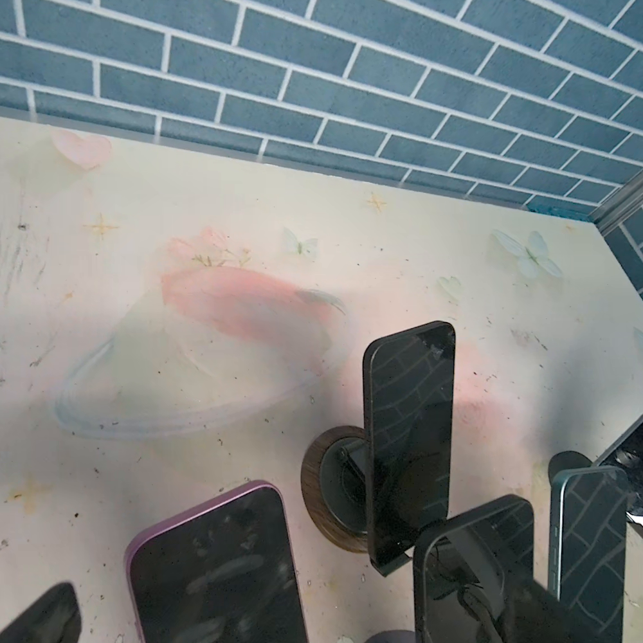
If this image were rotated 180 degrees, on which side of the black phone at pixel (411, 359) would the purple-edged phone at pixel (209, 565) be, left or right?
right
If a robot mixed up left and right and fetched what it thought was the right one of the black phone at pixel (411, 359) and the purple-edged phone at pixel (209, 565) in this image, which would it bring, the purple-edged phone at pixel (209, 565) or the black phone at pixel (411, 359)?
the purple-edged phone
